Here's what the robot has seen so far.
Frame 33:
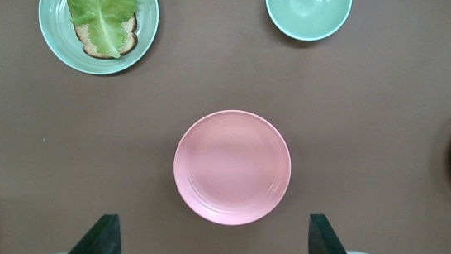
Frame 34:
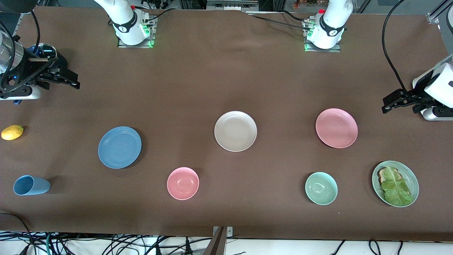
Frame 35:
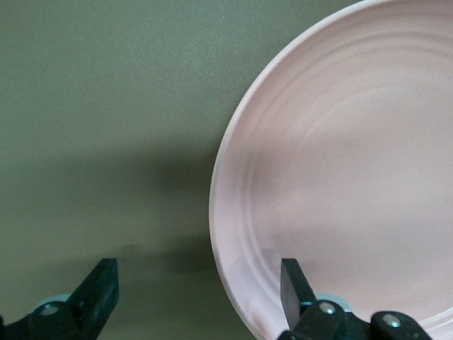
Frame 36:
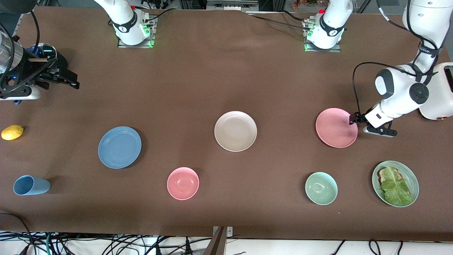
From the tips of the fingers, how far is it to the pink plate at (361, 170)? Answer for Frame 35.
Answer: approximately 10.0 cm
